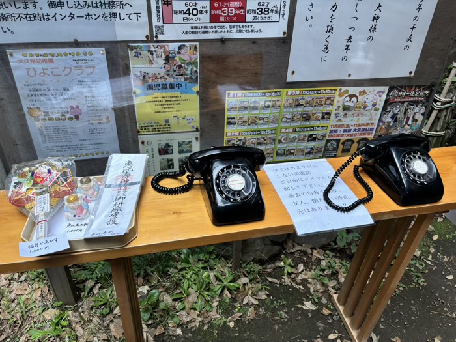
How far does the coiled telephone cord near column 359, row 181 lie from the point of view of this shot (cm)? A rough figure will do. 119 centimetres.
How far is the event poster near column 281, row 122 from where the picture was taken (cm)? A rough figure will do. 145 centimetres.
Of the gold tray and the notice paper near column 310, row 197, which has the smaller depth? The gold tray.
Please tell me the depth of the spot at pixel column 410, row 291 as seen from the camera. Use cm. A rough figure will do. 183 centimetres.
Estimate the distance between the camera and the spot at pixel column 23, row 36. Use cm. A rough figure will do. 113 centimetres.
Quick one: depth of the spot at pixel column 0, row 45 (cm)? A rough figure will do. 113 centimetres.
